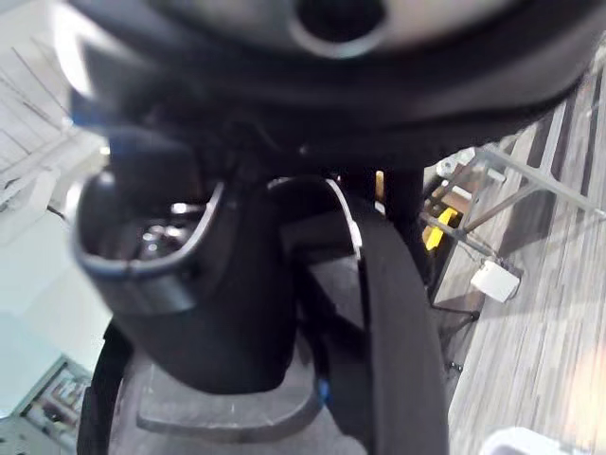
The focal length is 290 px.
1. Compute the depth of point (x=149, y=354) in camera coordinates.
61 millimeters.
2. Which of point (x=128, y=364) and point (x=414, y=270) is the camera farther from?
Point (x=128, y=364).
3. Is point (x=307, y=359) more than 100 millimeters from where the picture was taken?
No.
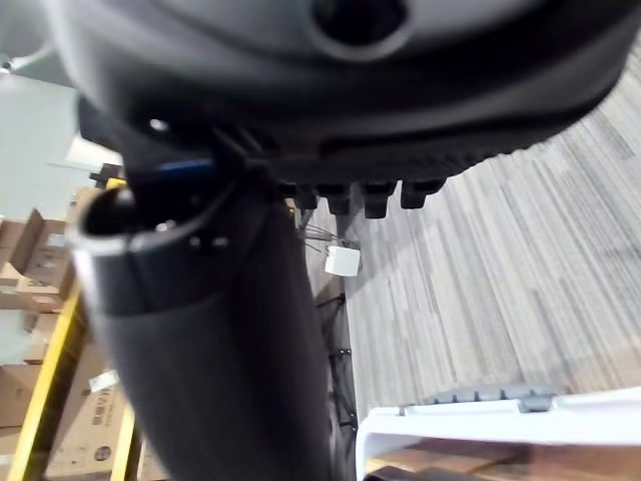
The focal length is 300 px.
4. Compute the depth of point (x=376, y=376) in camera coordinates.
1379 millimeters.
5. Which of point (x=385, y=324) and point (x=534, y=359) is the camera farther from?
Point (x=385, y=324).
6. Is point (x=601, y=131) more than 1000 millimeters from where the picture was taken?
No.
